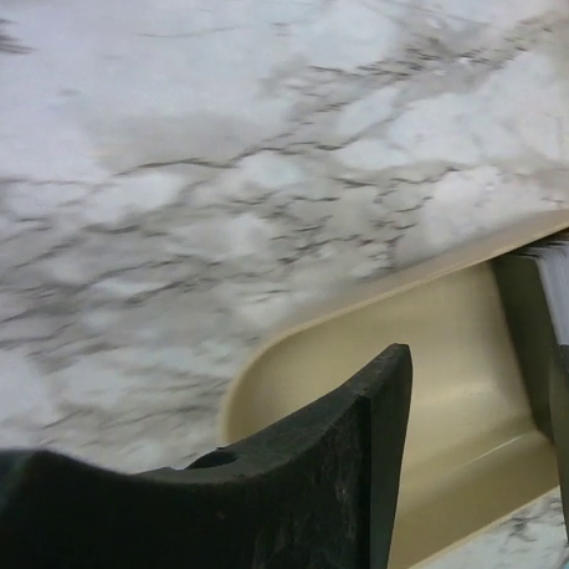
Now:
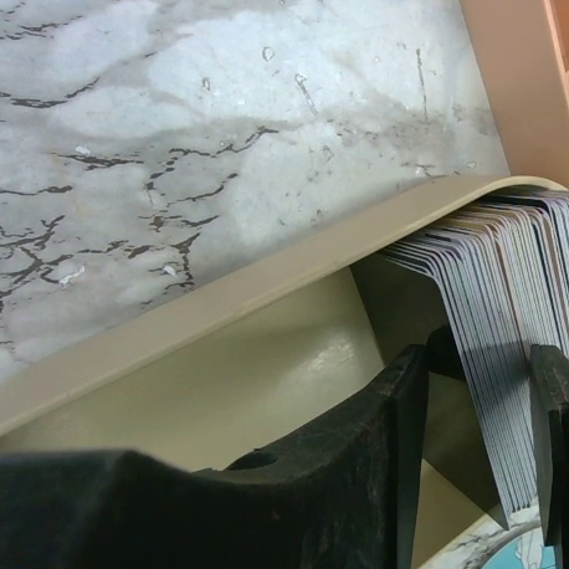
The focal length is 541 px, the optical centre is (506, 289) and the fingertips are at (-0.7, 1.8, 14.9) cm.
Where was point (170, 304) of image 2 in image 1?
[378, 280]
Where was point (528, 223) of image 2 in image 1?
out of view
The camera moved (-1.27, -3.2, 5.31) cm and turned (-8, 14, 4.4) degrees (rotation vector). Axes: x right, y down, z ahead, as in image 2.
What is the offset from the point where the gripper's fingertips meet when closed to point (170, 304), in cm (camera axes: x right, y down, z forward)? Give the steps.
Match in image 1: (378, 280)
Lens distortion: small
Corrected for the turn = (378, 280) rotated by (8, -14, -4.4) degrees = (221, 215)
Disparity in y = 215 - 304 = -89 px
Pixels from centre = 215 - 289 = -74 px
Depth = (focal length * move down - pixels from centre * move ahead) / disparity = (541 * (-3.2) - (-74) * 5.31) / (-89) = (-1731.2 - (-392.94)) / (-89) = -1338.26 / (-89) = 15.0 cm
Right of the camera = (x - centre x) * depth / focal length = (170 - 506) * 15.0 / 541 = -9.3 cm
Down from the camera = (y - centre y) * depth / focal length = (304 - 289) * 15.0 / 541 = 0.4 cm
Offset = (right, down, depth) - fingertips = (-9.3, 0.4, 15.0) - (-0.7, 1.8, 14.9) = (-8.6, -1.4, 0.1) cm
If I closed now, would that point be between the fingertips? no
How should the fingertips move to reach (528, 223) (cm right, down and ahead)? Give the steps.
Match in image 1: out of view, so can't triangulate
Depth by eye ≈ 14.2 cm
Right of the camera = (x - centre x) * depth / focal length = (528 - 506) * 14.2 / 541 = 0.6 cm
Down from the camera = (y - centre y) * depth / focal length = (223 - 289) * 14.2 / 541 = -1.7 cm
Offset = (right, down, depth) - fingertips = (0.6, -1.7, 14.2) - (-0.7, 1.8, 14.9) = (1.3, -3.5, -0.7) cm
If I closed now, would that point be between the fingertips? no
